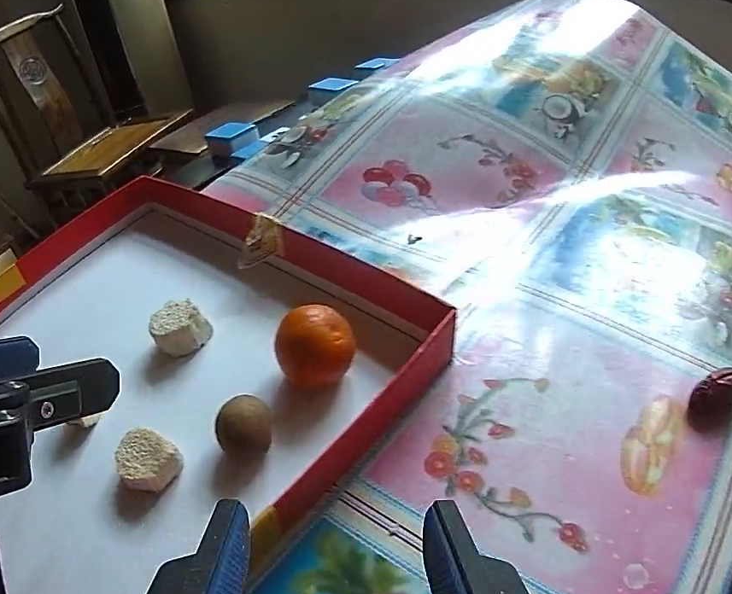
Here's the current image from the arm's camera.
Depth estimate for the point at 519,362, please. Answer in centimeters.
Close to 23.3 centimeters.

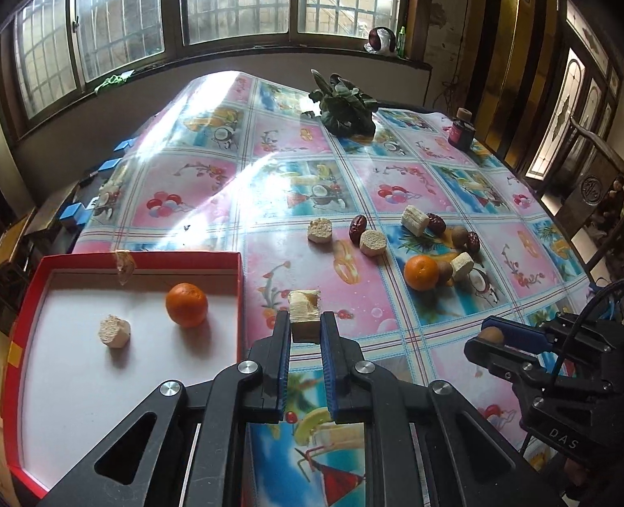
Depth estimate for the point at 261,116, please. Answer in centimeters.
Close to 41.8 centimeters.

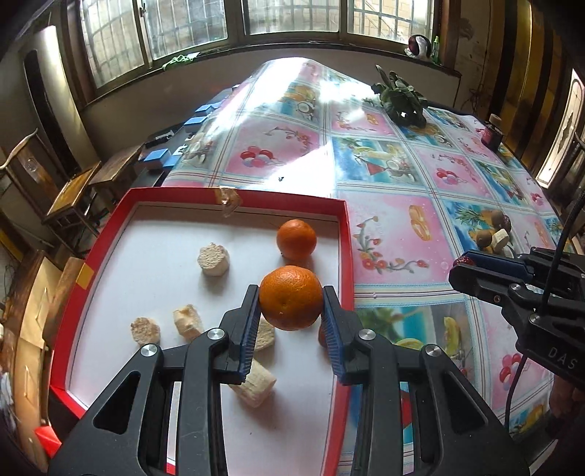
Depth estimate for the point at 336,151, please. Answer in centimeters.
Close to 32.3 centimeters.

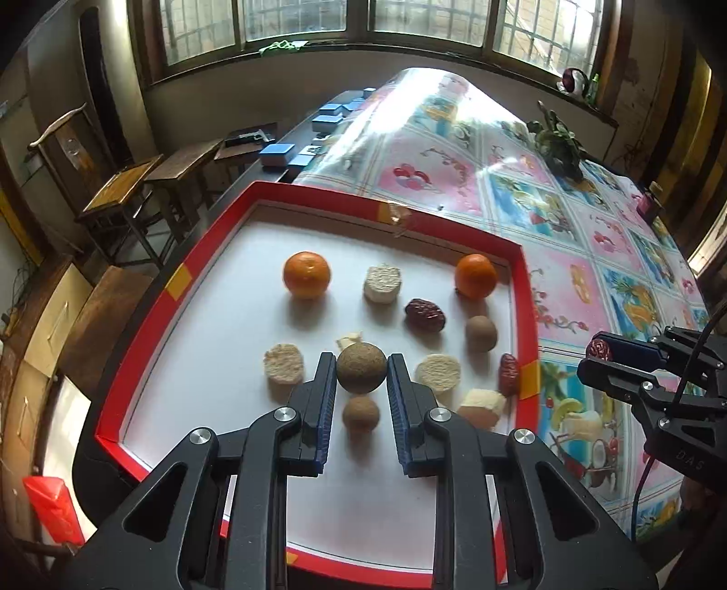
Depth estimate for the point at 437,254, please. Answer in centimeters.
Close to 23.9 centimeters.

